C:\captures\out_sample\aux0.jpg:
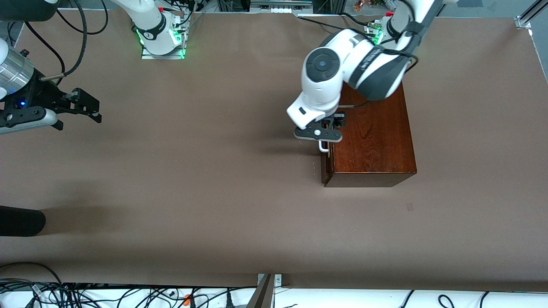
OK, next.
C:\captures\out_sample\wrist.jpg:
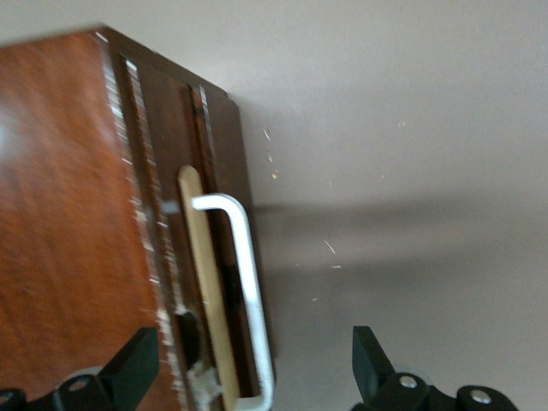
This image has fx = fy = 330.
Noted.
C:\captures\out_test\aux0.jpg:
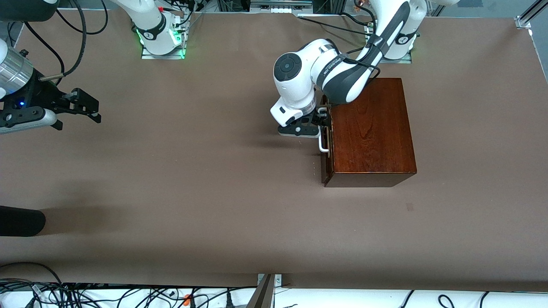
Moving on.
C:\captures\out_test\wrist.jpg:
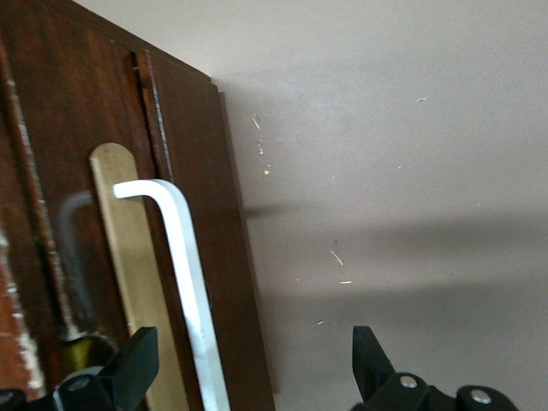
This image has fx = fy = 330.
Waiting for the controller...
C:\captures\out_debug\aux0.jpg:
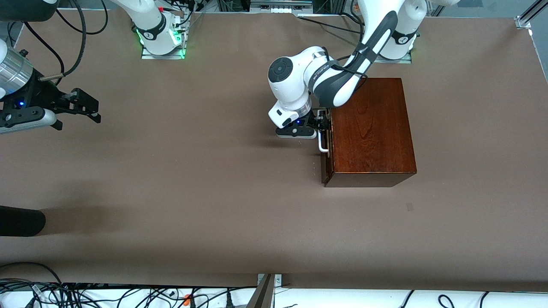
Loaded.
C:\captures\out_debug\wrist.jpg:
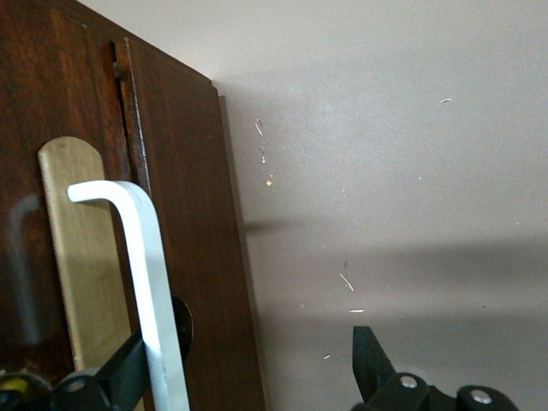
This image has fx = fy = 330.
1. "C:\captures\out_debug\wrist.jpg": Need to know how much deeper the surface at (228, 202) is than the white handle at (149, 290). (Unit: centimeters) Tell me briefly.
About 13.5 centimetres further away.
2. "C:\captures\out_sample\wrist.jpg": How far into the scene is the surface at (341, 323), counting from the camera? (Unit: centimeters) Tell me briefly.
About 38.8 centimetres.
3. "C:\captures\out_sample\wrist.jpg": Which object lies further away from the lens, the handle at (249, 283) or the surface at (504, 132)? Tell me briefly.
Farther: the surface at (504, 132)
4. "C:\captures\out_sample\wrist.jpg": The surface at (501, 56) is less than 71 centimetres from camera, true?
Yes.
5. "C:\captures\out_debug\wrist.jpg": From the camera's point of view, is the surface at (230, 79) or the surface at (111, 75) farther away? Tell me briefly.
The surface at (230, 79) sits farther back.
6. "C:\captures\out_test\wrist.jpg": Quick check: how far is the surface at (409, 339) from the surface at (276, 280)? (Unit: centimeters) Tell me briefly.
Somewhere around 13.0 centimetres.
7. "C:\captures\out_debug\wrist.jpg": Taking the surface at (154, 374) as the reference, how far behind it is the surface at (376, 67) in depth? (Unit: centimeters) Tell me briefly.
About 10.8 centimetres.
